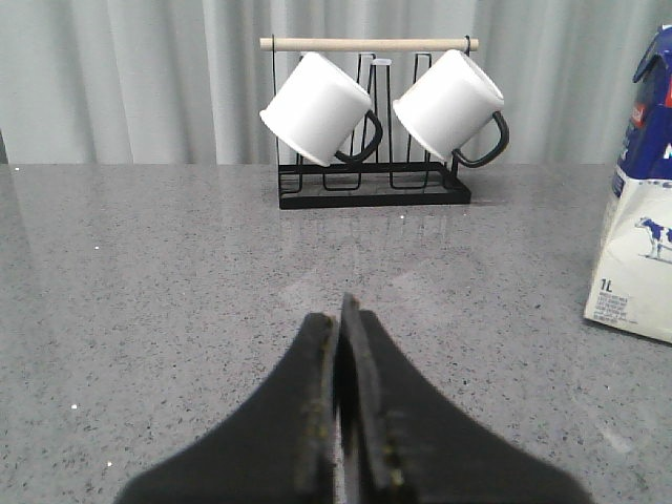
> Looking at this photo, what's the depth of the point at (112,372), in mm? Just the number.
330
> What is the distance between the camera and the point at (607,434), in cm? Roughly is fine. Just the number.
28
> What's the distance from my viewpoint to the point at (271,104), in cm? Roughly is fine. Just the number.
54
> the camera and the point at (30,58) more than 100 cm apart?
no
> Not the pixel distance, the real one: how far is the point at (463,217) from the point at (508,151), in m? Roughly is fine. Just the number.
0.27
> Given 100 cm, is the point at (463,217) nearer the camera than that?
yes
